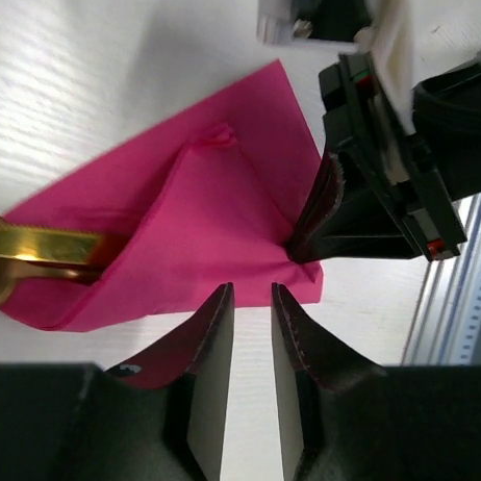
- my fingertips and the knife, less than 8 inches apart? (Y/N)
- Y
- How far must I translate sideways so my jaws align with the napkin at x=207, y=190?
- left by 0.7 inches
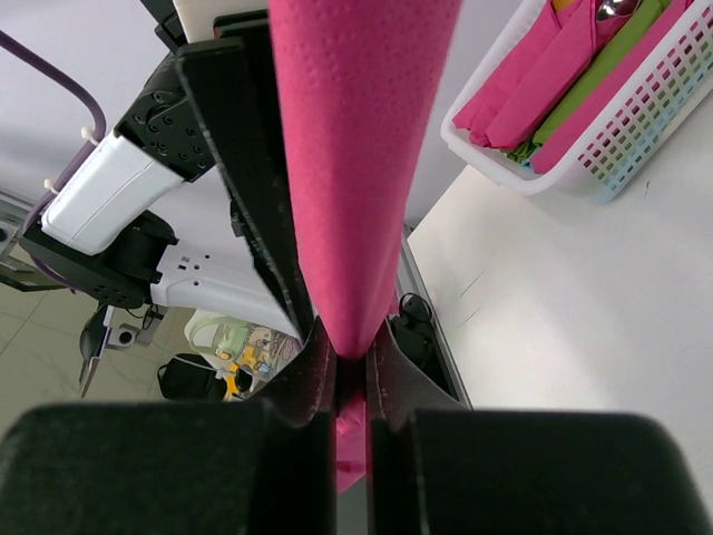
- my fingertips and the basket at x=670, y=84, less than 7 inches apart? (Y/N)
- N
